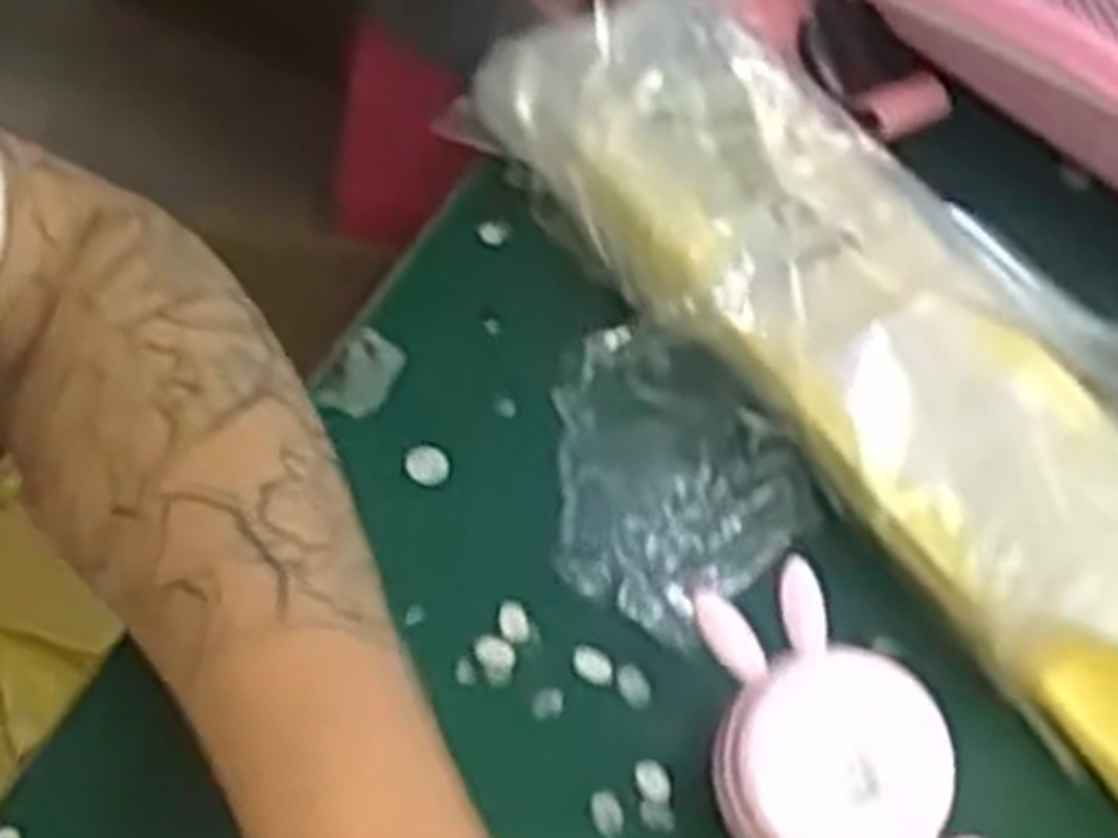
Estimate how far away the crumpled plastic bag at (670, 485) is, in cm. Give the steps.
Edge pixels: (568, 355), (777, 564)
Actual size ≈ 7.2 cm
Size in pixels = √((777 − 568)² + (564 − 355)²) = 296 px
Focal length ≈ 1640 px
Distance from the camera = focal length × actual size ÷ size in pixels = 1640 × 7.2 ÷ 296 = 39.9 cm
